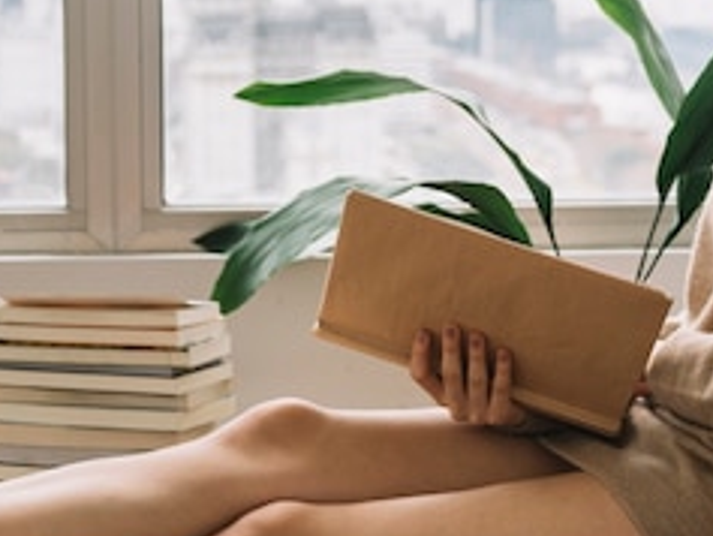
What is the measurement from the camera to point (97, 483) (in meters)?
2.59

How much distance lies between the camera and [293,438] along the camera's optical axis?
2663mm

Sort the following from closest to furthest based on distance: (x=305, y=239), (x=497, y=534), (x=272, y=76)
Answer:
(x=497, y=534), (x=305, y=239), (x=272, y=76)

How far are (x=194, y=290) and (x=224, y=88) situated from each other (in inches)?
13.5

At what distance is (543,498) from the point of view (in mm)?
2536

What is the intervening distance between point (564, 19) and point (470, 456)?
151cm

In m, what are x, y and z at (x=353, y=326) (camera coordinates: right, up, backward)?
(0.00, -0.06, -2.58)

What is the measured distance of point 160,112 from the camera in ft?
13.0

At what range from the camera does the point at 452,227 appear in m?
2.47

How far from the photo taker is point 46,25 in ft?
13.1

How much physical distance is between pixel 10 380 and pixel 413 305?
105cm

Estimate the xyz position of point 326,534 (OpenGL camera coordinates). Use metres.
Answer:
(-0.03, -0.27, -2.56)

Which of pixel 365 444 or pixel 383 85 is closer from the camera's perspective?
pixel 365 444

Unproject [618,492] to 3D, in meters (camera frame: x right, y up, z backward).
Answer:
(0.26, -0.23, -2.51)

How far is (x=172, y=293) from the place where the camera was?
388 centimetres

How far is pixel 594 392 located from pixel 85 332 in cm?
107

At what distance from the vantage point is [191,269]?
12.8 feet

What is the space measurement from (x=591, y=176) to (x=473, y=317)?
1545 millimetres

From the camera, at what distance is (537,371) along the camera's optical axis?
258cm

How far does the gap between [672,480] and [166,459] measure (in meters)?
0.53

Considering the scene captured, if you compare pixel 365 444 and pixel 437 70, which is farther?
pixel 437 70

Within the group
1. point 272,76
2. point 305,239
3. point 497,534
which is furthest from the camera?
point 272,76

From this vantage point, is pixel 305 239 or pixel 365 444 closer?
pixel 365 444
